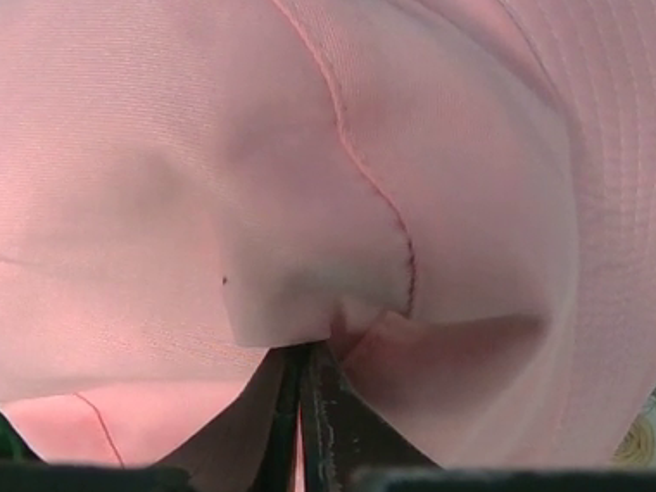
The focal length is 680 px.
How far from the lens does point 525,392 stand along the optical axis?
6.32 inches

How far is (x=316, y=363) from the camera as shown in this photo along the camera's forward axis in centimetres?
12.6

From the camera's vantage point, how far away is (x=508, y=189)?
0.150m

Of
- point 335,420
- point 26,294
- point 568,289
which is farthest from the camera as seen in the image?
point 568,289

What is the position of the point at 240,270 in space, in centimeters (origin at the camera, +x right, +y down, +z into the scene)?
(-1.7, 0.5, 13.4)

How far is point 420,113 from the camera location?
13.9 cm

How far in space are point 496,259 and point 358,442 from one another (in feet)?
0.234

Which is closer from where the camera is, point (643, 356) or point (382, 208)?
point (382, 208)

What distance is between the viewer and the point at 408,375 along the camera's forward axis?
0.148 m

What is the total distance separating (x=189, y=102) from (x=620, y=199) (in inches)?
4.52

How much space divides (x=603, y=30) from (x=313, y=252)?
0.097 m

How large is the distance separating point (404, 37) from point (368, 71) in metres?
0.014

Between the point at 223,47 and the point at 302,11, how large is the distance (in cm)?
1.6

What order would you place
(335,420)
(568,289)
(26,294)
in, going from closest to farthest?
(335,420), (26,294), (568,289)

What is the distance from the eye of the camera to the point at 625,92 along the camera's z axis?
17.4cm

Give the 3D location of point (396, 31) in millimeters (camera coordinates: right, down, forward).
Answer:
(14, -43, 138)

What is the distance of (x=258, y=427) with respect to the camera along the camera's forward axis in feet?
0.307

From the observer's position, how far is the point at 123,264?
13.7 centimetres

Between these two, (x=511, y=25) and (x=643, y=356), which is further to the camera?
(x=643, y=356)

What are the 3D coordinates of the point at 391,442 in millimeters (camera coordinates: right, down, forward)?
(8, 26, 90)

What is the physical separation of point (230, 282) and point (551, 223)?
76 millimetres

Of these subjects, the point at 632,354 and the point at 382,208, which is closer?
the point at 382,208

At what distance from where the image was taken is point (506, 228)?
14.9 cm
